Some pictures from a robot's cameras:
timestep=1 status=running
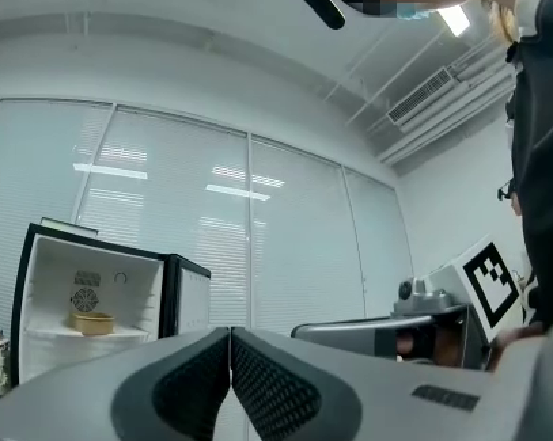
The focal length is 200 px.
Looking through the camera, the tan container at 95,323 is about 37 centimetres away.
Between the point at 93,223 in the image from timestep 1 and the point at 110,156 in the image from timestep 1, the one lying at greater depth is the point at 110,156 in the image from timestep 1.
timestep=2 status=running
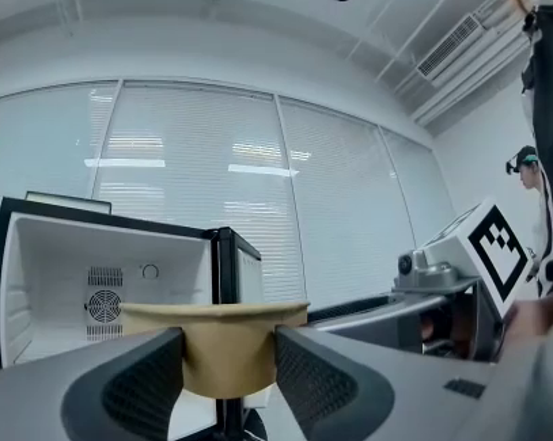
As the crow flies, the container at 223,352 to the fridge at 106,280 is 49 centimetres.
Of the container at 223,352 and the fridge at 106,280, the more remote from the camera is the fridge.
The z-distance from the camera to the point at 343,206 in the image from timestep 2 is 135 centimetres.
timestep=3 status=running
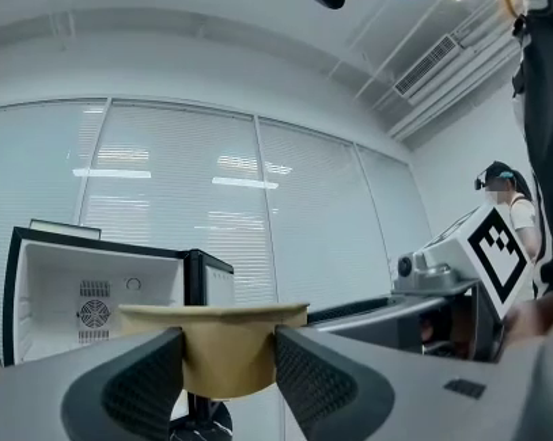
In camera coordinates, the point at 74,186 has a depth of 75 centimetres.
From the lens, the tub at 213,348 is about 8 centimetres away.
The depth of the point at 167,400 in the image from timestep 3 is 6 centimetres.
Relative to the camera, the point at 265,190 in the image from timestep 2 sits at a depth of 113 centimetres.
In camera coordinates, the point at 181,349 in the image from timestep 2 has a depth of 10 centimetres.
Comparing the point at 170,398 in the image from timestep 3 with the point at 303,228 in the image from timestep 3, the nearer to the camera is the point at 170,398 in the image from timestep 3.
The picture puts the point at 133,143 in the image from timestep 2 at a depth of 89 centimetres.
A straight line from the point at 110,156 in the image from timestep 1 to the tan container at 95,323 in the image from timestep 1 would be 110 centimetres long.
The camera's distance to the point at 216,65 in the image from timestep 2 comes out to 129 centimetres.
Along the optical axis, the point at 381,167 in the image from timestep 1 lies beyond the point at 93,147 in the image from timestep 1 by 181 centimetres.
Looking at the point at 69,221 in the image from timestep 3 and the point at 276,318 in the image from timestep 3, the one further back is the point at 69,221 in the image from timestep 3.
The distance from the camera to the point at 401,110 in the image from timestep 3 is 267 centimetres.
